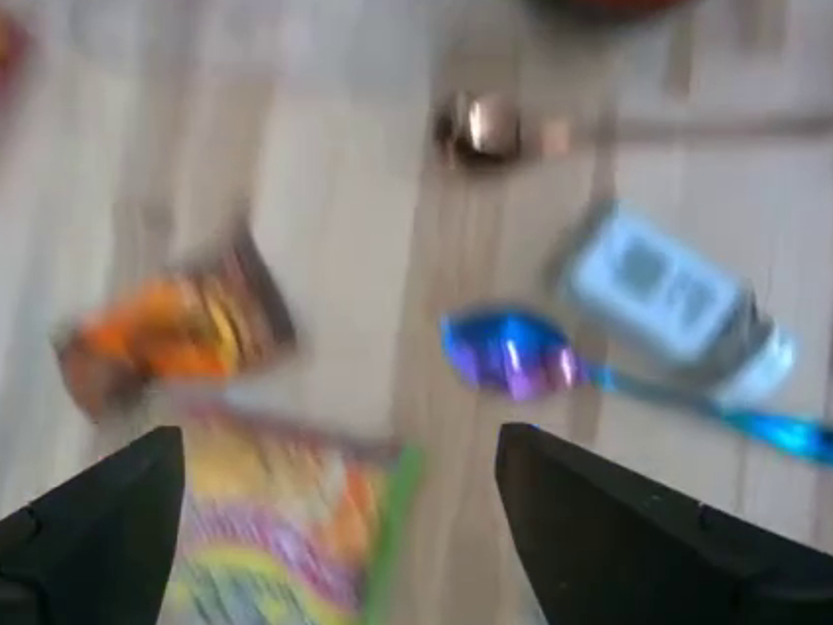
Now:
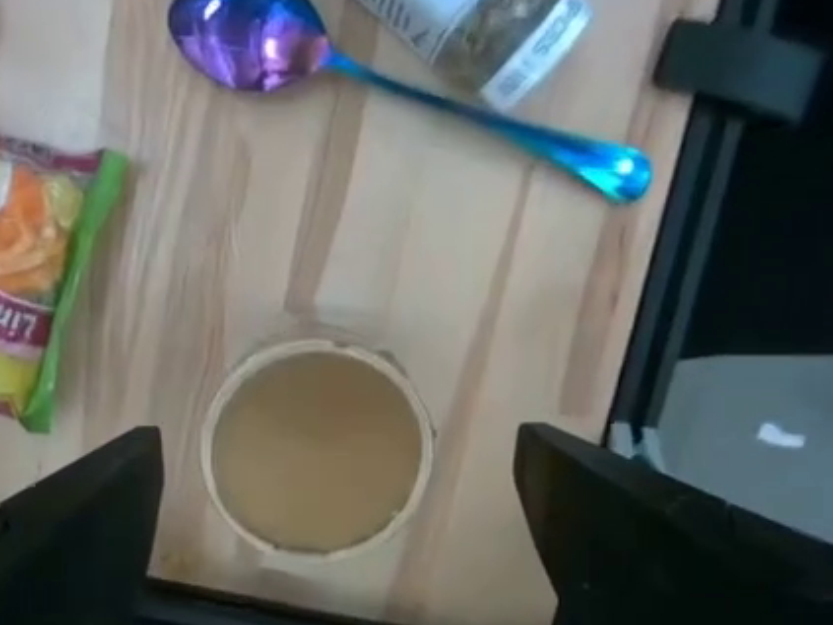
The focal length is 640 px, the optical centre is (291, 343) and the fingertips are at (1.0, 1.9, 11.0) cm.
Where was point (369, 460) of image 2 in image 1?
out of view
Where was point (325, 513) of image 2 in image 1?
out of view
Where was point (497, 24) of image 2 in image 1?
[724, 350]
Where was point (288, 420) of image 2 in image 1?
out of view
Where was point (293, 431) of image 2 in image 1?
out of view
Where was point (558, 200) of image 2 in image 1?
[773, 469]
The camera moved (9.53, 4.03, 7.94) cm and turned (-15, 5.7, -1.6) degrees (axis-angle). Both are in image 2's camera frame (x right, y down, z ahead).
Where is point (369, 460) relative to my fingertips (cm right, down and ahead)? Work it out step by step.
In image 1: out of view, so can't triangulate
Depth by eye ≈ 16.1 cm
Right of the camera = (x − centre x) × depth ÷ focal length = (369 − 291) × 16.1 ÷ 640 = 2.0 cm
Down from the camera = (y − centre y) × depth ÷ focal length = (460 − 343) × 16.1 ÷ 640 = 2.9 cm
From the fingertips = (right, down, depth) − fingertips = (2.0, 2.9, 16.1) − (1.0, 1.9, 11.0) = (1.0, 1.0, 5.1) cm
Would closing now pinch that exact spot? no
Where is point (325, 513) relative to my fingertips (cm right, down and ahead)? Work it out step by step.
In image 1: out of view, so can't triangulate
Depth by eye ≈ 16.3 cm
Right of the camera = (x − centre x) × depth ÷ focal length = (325 − 291) × 16.3 ÷ 640 = 0.9 cm
Down from the camera = (y − centre y) × depth ÷ focal length = (513 − 343) × 16.3 ÷ 640 = 4.3 cm
From the fingertips = (right, down, depth) − fingertips = (0.9, 4.3, 16.3) − (1.0, 1.9, 11.0) = (-0.1, 2.4, 5.3) cm
Would closing now pinch that exact spot? no
